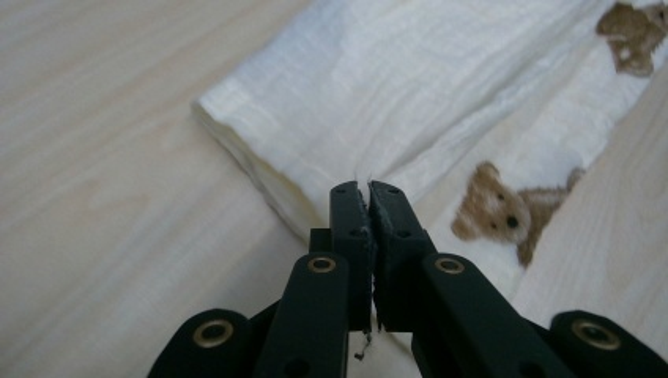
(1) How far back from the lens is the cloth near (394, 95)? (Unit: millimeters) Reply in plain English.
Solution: From where the picture was taken, the cloth near (394, 95) is about 168 millimeters away.
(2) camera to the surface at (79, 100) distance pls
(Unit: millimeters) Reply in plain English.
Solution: The z-distance from the camera to the surface at (79, 100) is 156 millimeters.
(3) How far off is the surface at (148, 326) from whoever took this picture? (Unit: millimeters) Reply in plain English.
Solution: Relative to the camera, the surface at (148, 326) sits at a depth of 121 millimeters.
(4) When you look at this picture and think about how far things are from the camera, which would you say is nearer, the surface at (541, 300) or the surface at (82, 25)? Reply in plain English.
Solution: When the surface at (541, 300) and the surface at (82, 25) are compared by distance to the camera, the closer is the surface at (541, 300).
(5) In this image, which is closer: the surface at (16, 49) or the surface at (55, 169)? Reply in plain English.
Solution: Of the surface at (16, 49) and the surface at (55, 169), the shallower in depth is the surface at (55, 169).
